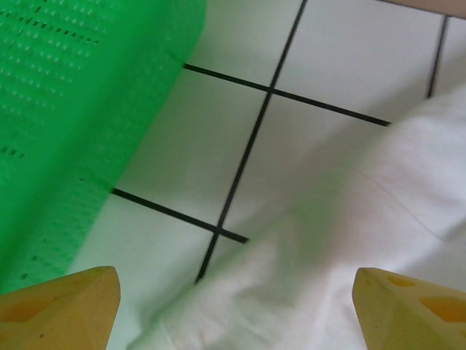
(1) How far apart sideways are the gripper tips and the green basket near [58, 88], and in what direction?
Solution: 12.0 cm to the left
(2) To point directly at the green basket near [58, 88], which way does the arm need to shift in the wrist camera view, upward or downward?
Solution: up
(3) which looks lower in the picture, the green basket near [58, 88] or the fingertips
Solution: the fingertips
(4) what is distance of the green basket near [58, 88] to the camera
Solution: roughly 19.5 cm
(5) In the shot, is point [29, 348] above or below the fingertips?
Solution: below
